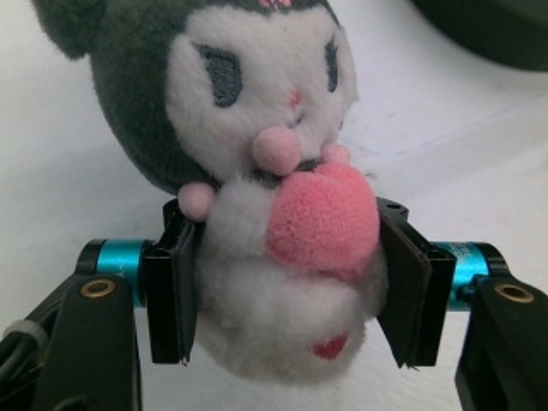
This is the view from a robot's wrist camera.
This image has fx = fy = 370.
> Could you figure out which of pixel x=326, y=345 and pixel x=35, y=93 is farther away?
That would be pixel x=35, y=93.
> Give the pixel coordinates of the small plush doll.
x=268, y=180
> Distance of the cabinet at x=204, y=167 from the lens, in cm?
The camera can't see the cabinet from here.
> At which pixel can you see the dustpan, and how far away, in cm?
I can't tell, because I don't see any dustpan.
